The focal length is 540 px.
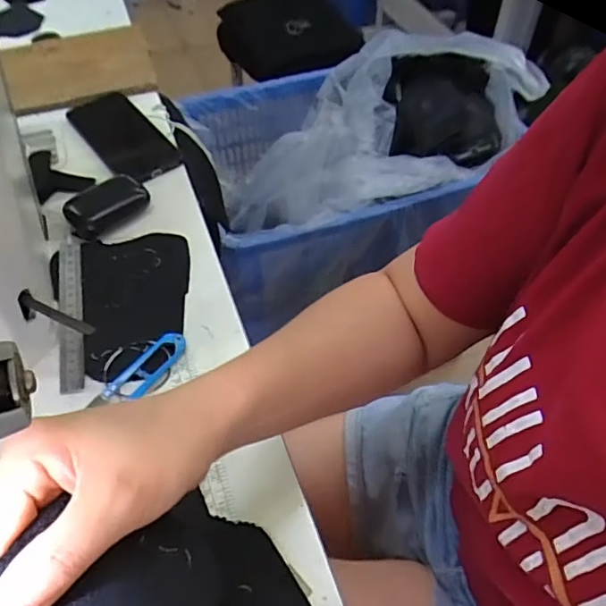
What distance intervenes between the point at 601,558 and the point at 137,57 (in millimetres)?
880

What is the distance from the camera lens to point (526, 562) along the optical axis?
0.978ft

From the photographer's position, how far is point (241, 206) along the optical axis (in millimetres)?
1037

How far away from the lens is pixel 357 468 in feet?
1.855

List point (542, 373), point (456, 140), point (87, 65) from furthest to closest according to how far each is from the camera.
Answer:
point (456, 140)
point (87, 65)
point (542, 373)

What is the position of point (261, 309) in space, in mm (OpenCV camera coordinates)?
(-76, 12, 986)

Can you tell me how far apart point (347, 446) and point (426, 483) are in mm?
89

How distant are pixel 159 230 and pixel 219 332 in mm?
152

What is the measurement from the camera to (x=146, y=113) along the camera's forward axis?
729 millimetres

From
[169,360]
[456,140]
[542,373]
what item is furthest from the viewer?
[456,140]

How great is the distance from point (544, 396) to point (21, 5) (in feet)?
3.601

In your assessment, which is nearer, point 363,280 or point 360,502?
point 363,280

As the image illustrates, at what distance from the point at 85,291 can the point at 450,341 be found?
1.094 ft

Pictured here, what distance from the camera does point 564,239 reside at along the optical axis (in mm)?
288

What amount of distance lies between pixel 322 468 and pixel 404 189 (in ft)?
1.617

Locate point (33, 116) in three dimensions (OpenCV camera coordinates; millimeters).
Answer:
(-363, -251, 726)

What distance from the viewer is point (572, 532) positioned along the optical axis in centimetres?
26.8

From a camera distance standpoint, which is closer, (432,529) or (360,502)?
(432,529)

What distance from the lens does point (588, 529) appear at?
0.851ft

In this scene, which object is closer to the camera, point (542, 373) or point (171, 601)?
point (171, 601)

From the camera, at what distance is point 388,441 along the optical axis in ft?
1.870

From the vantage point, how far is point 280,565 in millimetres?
371

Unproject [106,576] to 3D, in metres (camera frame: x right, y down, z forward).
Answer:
(-0.078, 0.108, 0.213)
